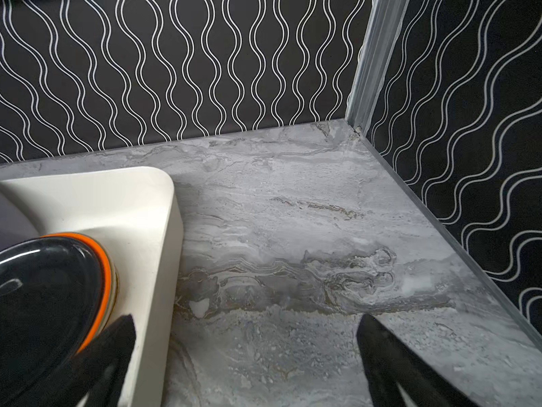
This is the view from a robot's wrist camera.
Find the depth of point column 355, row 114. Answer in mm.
501 mm
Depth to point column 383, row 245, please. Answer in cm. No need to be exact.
29 cm
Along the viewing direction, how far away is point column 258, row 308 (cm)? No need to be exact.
23 cm
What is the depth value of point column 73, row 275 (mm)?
201 mm
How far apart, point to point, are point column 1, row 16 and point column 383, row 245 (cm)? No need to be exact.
61 cm
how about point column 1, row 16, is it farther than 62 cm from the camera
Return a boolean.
false
